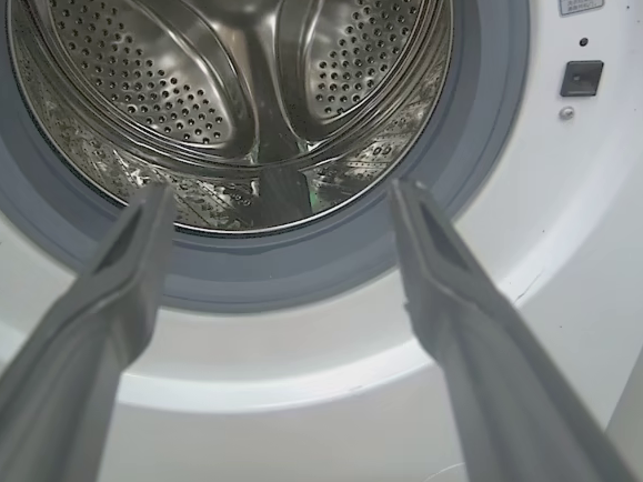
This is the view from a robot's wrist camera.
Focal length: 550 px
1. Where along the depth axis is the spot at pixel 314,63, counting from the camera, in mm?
688 mm
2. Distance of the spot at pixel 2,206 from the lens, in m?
0.327 m
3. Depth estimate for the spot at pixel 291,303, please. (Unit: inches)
15.7 in
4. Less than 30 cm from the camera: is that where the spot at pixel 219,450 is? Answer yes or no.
No
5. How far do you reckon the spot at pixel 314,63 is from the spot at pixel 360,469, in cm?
46.6 cm
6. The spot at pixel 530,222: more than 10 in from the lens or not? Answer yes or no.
Yes
